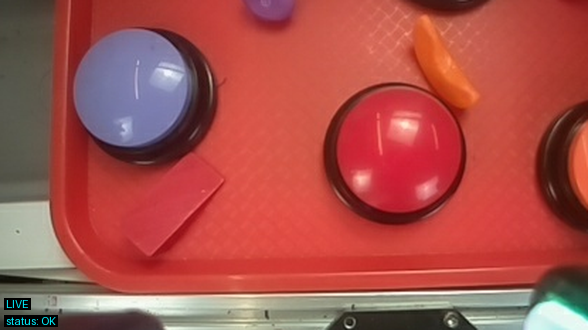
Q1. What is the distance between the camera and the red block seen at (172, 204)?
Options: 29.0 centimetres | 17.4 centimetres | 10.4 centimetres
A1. 29.0 centimetres

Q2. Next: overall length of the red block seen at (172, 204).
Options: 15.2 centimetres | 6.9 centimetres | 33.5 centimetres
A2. 6.9 centimetres

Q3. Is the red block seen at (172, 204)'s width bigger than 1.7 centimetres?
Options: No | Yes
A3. Yes

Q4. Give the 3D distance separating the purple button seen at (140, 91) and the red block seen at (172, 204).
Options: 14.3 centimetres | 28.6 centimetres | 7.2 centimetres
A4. 7.2 centimetres

